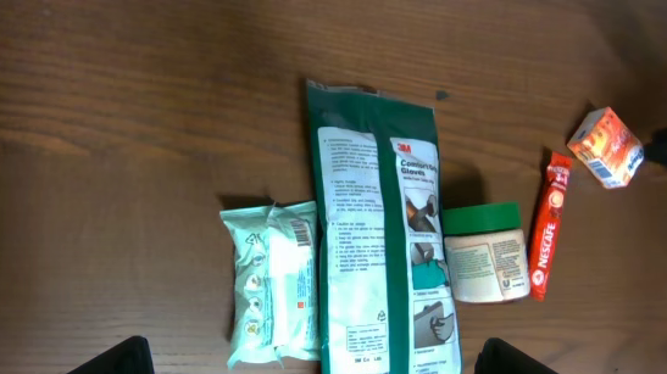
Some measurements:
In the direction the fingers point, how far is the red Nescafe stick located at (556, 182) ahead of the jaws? 31.3 centimetres
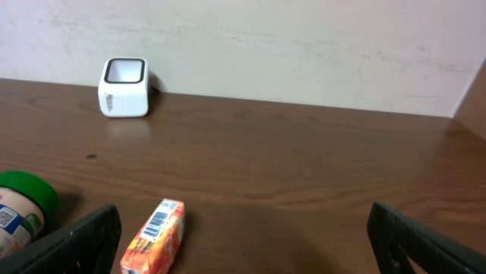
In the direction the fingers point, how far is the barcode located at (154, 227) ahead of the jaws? 8.9 centimetres
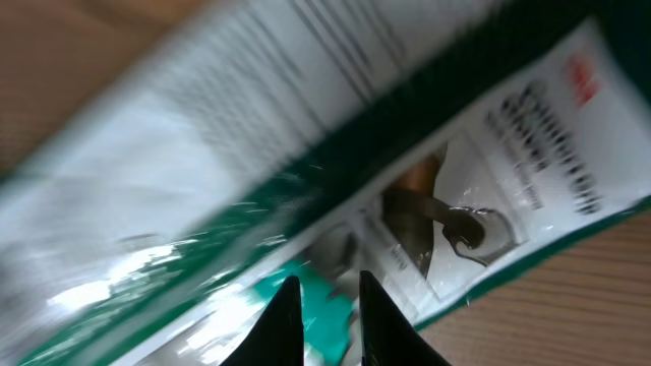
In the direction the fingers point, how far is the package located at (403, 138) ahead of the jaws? 4.9 centimetres
